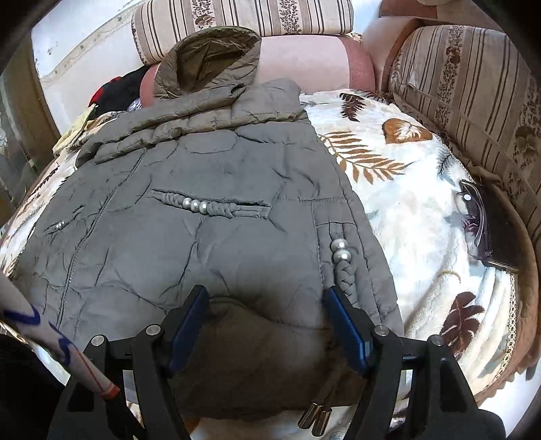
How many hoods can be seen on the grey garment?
One
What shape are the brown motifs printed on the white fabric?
Leaf-shaped
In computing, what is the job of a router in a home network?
A router directs data between the devices on the home network and the internet.
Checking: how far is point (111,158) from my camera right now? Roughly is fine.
29 cm
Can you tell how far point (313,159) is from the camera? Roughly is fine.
20 cm
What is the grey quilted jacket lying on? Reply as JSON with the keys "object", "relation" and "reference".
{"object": "grey quilted jacket", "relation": "on", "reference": "white patterned fabric"}
